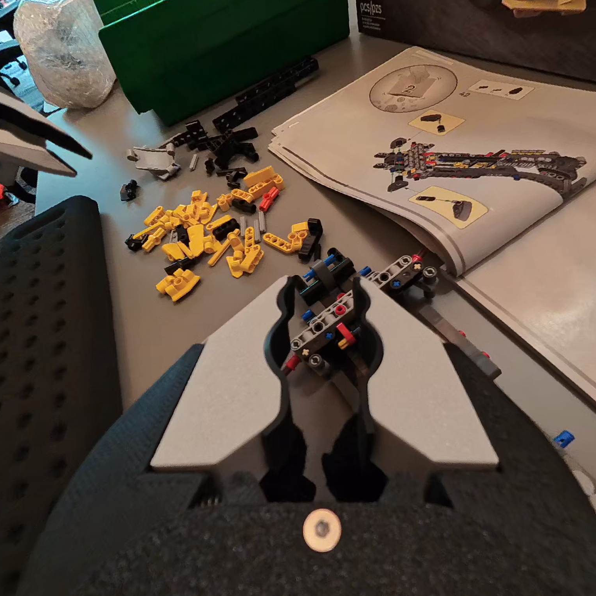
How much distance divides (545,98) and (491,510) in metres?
0.323

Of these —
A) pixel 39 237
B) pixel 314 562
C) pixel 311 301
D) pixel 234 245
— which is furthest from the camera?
pixel 39 237

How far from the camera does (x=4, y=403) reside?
226 mm

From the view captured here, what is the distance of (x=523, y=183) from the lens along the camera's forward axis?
0.188 metres

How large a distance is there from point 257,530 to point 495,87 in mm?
371

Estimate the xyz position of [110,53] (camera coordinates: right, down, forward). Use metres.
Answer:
(-0.184, -0.244, 0.350)

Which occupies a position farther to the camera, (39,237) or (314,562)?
(39,237)

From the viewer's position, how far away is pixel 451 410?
0.226 ft

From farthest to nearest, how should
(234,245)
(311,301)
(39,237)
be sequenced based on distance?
(39,237) → (234,245) → (311,301)

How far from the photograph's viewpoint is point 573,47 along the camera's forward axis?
245 millimetres

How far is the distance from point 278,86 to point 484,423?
0.411m

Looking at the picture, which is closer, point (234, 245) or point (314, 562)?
point (314, 562)

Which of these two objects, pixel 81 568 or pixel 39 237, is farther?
pixel 39 237

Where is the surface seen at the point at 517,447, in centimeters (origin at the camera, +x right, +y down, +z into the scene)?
(4.6, 3.1, 6.0)

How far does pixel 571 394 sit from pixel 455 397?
0.122 meters

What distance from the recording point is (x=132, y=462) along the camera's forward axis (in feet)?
0.214

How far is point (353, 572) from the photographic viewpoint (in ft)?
0.140

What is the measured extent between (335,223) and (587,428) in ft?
0.656

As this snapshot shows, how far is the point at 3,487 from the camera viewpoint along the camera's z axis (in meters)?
0.191

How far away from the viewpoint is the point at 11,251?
0.328 meters

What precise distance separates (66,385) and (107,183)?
0.266m

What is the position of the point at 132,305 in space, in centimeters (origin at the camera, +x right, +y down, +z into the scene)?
(-13.2, 0.7, 27.2)

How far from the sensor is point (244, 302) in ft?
0.780
